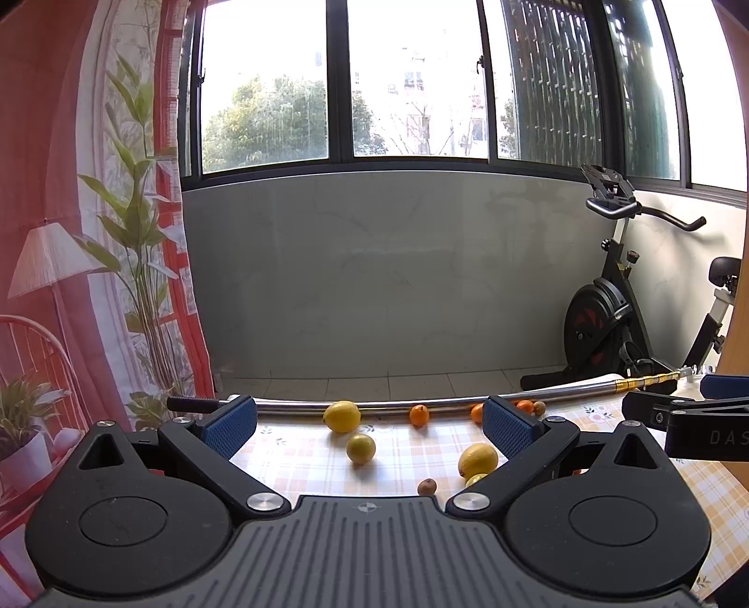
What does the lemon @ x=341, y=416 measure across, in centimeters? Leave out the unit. 6.6
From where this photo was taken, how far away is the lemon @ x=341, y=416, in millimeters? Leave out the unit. 588
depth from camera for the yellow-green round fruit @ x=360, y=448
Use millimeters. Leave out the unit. 517
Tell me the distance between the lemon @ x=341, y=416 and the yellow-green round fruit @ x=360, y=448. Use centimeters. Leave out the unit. 8.4
